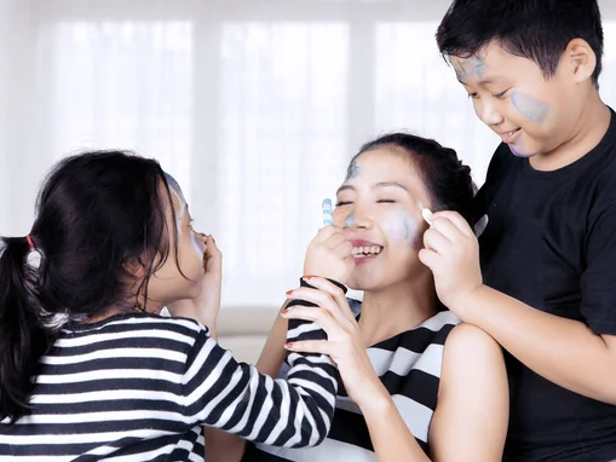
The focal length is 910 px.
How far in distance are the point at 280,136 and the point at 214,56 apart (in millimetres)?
687

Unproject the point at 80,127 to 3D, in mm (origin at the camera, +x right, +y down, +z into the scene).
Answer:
(-1515, -689, 6091)

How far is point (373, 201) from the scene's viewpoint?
143 centimetres

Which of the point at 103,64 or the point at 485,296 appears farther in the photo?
the point at 103,64

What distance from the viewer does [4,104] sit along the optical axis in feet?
19.5

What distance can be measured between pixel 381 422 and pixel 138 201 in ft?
1.46

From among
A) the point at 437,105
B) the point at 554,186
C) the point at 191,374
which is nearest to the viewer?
the point at 191,374

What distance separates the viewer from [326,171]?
239 inches

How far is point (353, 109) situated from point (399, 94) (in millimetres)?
319

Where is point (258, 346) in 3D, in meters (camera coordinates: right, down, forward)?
(-0.15, 0.34, 2.71)

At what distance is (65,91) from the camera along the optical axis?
6.11m

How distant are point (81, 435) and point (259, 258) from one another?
4.85 meters

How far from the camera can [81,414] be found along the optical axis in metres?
1.18

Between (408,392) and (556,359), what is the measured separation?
213mm

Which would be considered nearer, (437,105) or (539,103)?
(539,103)

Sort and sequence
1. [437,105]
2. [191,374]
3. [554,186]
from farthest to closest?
1. [437,105]
2. [554,186]
3. [191,374]

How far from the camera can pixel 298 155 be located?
6036 millimetres

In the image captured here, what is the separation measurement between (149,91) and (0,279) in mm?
4946

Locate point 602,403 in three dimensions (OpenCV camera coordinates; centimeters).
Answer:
(43, 25, 132)

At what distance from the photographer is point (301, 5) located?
6.03 meters

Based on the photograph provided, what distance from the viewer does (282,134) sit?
6046 millimetres

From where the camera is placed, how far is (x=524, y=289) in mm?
1363

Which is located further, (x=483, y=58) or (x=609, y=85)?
(x=609, y=85)
